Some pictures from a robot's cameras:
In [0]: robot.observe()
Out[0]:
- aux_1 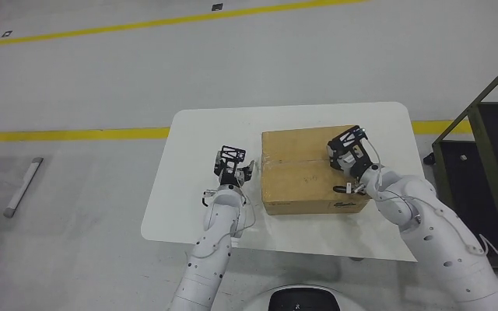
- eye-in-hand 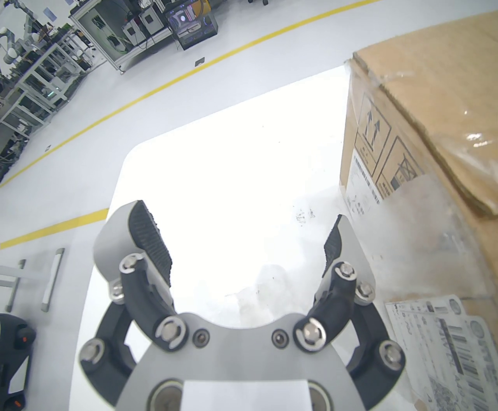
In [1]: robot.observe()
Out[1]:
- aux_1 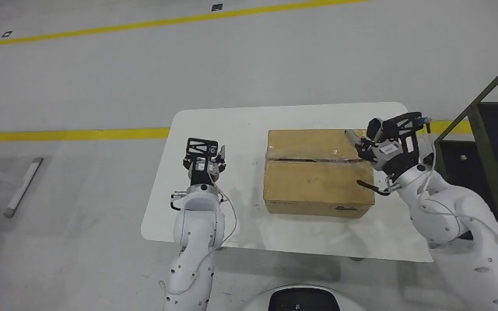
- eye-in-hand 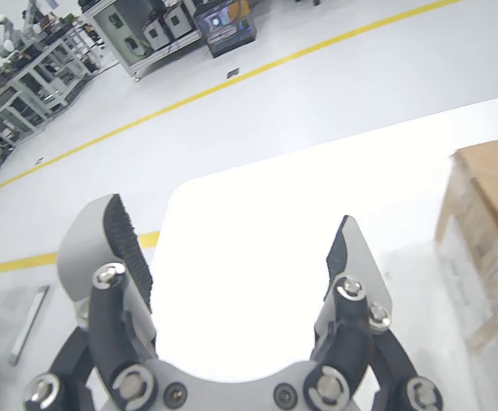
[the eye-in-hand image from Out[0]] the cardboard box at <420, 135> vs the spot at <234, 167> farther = The spot at <234, 167>
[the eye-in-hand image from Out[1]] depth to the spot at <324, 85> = 165.0 cm
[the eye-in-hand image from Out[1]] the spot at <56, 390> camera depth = 6.4 cm
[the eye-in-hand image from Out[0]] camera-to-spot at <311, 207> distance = 24.8 cm
